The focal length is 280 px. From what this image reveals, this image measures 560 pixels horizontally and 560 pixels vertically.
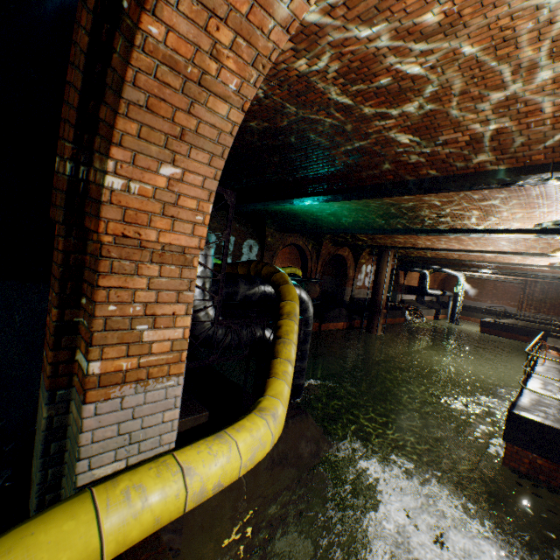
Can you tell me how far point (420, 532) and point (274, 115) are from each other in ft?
39.1

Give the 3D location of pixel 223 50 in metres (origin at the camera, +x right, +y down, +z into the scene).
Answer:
(-0.32, -1.28, 1.56)

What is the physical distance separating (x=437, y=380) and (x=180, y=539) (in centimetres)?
2679

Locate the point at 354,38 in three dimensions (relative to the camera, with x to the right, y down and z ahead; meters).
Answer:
(0.72, -2.33, 2.70)

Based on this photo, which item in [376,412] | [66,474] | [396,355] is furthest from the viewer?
[396,355]

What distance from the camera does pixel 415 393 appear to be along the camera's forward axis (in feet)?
66.7

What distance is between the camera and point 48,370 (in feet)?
6.10

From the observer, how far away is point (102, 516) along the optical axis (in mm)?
1602

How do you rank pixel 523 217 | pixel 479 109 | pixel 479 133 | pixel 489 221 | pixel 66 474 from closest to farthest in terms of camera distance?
1. pixel 66 474
2. pixel 479 109
3. pixel 479 133
4. pixel 523 217
5. pixel 489 221

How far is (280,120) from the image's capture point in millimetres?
4543

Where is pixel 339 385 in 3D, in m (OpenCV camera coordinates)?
(3.85, 6.87, 18.25)

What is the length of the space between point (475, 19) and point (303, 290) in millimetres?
5737

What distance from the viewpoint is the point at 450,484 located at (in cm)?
1085

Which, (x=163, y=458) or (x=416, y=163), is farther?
(x=416, y=163)

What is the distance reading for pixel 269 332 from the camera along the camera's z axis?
5.38m

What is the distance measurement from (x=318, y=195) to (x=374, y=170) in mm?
1792

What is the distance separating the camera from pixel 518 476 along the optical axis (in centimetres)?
582

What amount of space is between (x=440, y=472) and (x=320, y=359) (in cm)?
801

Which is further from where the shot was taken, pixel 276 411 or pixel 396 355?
pixel 396 355

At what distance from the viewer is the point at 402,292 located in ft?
99.0

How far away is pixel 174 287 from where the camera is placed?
81.7 inches

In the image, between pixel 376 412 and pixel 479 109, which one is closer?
pixel 479 109

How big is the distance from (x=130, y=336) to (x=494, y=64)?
13.9 ft
